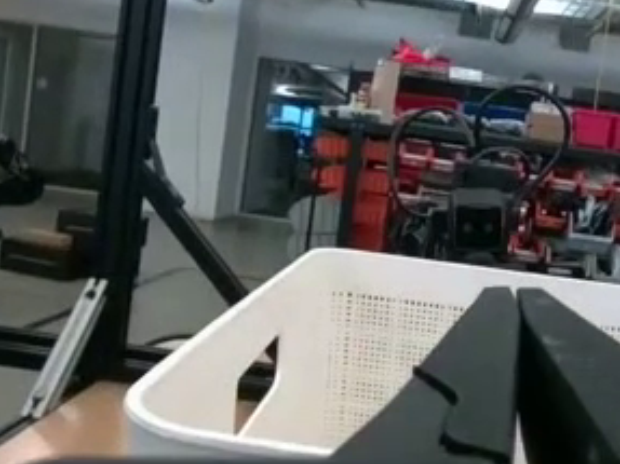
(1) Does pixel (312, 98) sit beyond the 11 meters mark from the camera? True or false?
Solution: False
